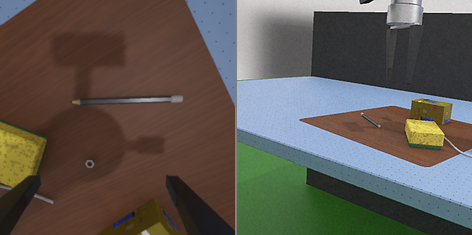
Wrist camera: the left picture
the nut at 88,165 depth estimate (inches)	11
the pencil at 129,100 depth estimate (inches)	10
point 75,37 depth estimate (inches)	10
point 134,38 depth estimate (inches)	10
point 147,55 depth estimate (inches)	10
